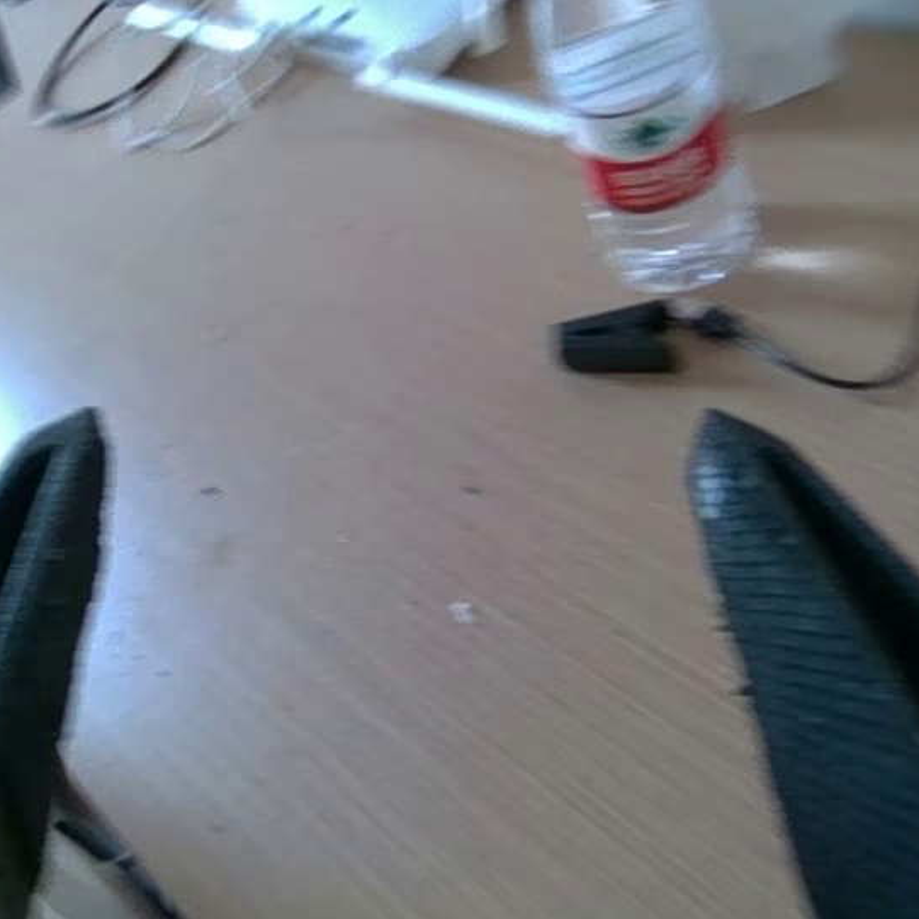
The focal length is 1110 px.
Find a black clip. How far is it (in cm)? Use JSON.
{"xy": [615, 340], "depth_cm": 50.2}
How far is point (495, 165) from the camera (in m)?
0.63
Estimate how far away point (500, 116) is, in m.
0.65
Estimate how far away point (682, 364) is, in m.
0.50
